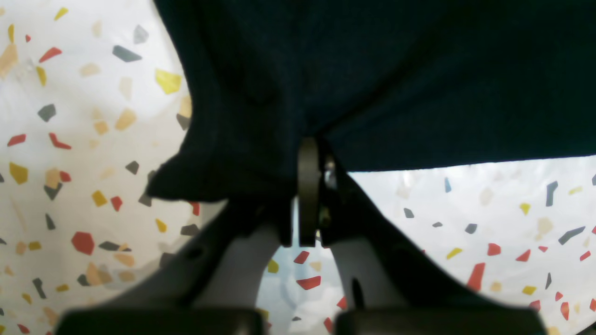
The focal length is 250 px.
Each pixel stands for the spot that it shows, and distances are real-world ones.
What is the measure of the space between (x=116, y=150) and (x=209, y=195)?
5.3 cm

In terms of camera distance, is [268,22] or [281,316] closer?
[268,22]

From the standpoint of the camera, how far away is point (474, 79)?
126 mm

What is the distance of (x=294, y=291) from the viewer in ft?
0.504

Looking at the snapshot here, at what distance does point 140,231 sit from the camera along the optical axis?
0.461 ft

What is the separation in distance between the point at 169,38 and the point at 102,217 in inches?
4.02

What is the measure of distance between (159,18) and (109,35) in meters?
0.026

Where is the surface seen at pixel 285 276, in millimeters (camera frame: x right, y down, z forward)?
(-10, 63, 151)

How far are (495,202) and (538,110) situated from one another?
0.053 meters

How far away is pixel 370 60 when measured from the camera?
0.121 metres

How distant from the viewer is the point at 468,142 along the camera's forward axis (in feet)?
0.431

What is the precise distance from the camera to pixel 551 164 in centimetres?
13.7

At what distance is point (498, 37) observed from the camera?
0.395ft

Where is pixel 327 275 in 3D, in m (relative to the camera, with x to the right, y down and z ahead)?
(0.014, 0.063, 0.152)

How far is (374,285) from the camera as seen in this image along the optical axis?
0.066 metres

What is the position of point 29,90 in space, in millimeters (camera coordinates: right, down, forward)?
(-135, -40, 122)

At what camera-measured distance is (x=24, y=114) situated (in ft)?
0.408

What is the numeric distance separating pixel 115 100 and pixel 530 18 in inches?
8.10

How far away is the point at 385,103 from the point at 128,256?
164mm
